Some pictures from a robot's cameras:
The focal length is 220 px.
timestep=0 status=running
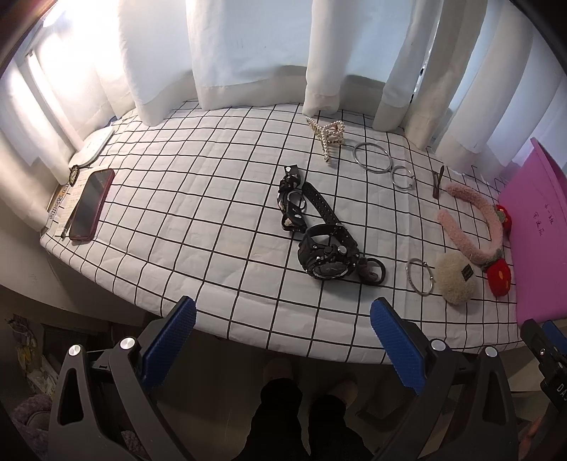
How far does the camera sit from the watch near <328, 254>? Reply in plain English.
The watch near <328, 254> has a depth from the camera of 8.2 inches.

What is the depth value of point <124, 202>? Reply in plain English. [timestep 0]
The distance between the lens and point <124, 202> is 11.7 inches.

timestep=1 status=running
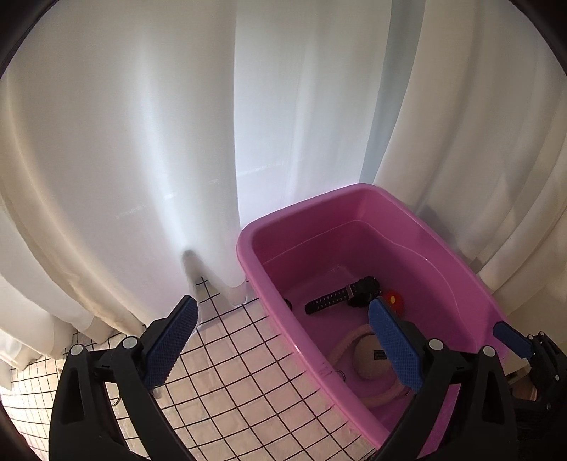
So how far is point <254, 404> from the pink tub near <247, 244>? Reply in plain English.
Going straight from point <254, 404> to the pink tub near <247, 244> covers 9.5 inches.

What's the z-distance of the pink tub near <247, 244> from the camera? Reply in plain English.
The image puts the pink tub near <247, 244> at a depth of 8.5 inches.

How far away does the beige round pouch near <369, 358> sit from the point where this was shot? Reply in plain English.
The beige round pouch near <369, 358> is at a depth of 10.9 inches.

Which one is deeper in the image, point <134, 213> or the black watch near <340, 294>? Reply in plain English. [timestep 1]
Of the pair the black watch near <340, 294> and point <134, 213>, the one farther out is the black watch near <340, 294>.

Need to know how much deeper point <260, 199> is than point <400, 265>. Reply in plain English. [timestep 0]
Along the optical axis, point <260, 199> lies beyond point <400, 265> by 1.6 inches.

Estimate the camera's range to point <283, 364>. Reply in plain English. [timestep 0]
The range from the camera to point <283, 364> is 31.9 inches.

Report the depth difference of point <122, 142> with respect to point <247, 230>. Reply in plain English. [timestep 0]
Point <122, 142> is farther from the camera than point <247, 230> by 3.6 inches.

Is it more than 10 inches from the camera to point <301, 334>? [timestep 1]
No.

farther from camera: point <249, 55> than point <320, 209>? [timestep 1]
No.

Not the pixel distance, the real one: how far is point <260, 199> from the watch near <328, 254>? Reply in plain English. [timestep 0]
In the real scene, point <260, 199> and the watch near <328, 254> are separated by 5.2 inches, point to point.

